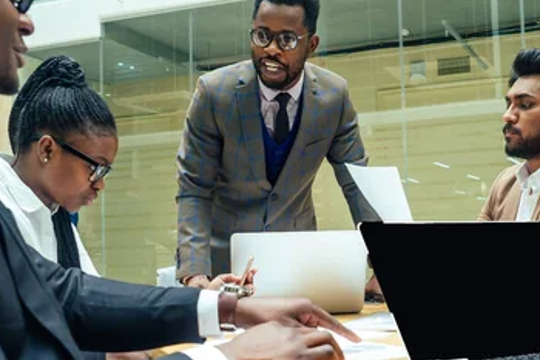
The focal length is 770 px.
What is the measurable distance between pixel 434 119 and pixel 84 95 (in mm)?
4498

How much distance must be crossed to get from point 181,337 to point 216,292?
104mm

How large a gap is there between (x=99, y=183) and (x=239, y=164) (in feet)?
1.89

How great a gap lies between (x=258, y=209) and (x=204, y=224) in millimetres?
218

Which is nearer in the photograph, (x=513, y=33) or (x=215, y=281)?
(x=215, y=281)

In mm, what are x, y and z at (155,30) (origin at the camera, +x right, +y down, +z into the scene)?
(-1142, -1494, 7771)

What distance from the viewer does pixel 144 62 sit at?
7.81 metres

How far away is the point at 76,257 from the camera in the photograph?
2308 mm

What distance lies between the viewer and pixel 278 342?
1.05m

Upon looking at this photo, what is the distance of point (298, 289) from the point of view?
1.88 m

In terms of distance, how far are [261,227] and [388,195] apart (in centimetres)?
75

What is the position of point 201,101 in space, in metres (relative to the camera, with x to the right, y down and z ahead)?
(-0.24, -0.28, 2.75)

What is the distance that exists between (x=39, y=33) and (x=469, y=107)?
4545 millimetres

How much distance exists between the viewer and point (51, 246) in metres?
2.13

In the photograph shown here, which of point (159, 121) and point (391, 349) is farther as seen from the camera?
point (159, 121)

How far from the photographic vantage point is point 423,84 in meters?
6.42

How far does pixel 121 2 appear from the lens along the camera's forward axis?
7.82 m

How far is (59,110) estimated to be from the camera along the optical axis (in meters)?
2.21

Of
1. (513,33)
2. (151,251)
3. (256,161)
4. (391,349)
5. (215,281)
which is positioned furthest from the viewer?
(151,251)

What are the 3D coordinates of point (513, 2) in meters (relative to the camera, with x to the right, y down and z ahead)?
(1.96, -1.44, 6.11)

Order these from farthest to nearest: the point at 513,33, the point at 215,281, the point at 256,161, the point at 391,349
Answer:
the point at 513,33 → the point at 256,161 → the point at 215,281 → the point at 391,349

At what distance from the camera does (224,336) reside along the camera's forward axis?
1584 mm

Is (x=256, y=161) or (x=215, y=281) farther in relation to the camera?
(x=256, y=161)
